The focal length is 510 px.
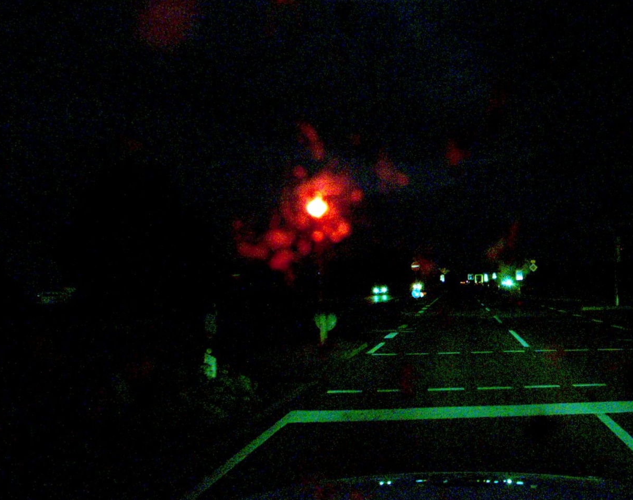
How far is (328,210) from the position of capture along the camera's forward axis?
498 inches

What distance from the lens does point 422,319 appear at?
20749mm

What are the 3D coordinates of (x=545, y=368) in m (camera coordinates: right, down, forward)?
(3.81, 1.97, 7.93)

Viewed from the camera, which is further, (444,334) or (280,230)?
(280,230)

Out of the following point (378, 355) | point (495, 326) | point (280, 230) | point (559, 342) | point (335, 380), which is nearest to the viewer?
point (335, 380)

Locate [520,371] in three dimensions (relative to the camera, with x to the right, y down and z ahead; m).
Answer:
(3.34, 2.00, 7.90)

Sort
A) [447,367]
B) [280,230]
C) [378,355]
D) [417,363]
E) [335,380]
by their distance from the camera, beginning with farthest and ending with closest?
[280,230] > [378,355] > [417,363] > [447,367] > [335,380]

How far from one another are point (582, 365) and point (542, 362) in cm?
79

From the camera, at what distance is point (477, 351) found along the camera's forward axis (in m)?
10.5

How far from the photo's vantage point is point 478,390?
266 inches

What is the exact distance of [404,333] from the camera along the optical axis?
15.1 metres

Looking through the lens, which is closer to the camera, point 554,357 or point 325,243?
point 554,357

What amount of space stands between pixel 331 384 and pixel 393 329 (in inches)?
362

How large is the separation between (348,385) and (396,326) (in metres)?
10.6

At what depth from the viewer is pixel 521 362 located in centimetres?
876

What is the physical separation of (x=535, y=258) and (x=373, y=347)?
1434 inches

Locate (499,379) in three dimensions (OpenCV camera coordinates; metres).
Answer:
(2.74, 1.94, 7.26)

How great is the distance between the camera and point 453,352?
34.6 feet

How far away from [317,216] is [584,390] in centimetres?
740

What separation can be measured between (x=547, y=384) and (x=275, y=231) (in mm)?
32868

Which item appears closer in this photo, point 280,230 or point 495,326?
point 495,326

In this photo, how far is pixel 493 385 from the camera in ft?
22.9

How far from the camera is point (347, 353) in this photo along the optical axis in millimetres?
10936
